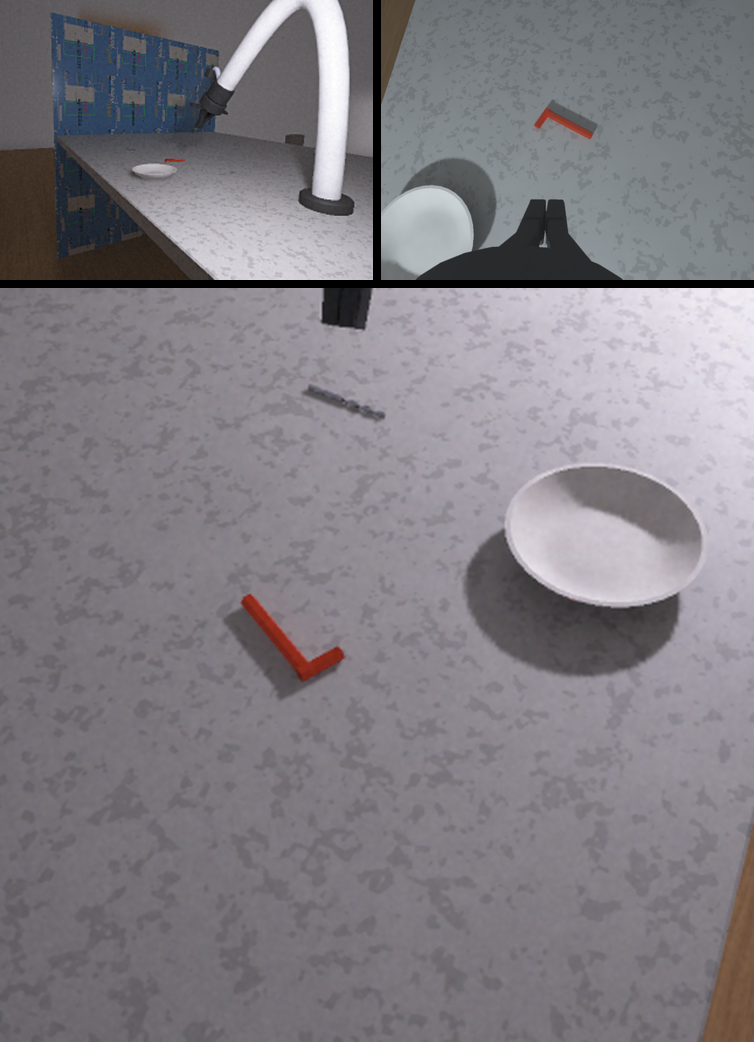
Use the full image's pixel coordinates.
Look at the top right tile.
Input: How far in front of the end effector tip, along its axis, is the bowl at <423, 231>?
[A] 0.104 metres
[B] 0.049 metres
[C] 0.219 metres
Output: [A] 0.104 metres
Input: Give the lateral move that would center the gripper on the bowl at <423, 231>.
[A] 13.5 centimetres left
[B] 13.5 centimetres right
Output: [A] 13.5 centimetres left
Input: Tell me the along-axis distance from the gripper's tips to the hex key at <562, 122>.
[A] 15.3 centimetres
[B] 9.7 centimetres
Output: [A] 15.3 centimetres
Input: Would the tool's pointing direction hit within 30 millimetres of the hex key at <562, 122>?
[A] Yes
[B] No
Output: [A] Yes
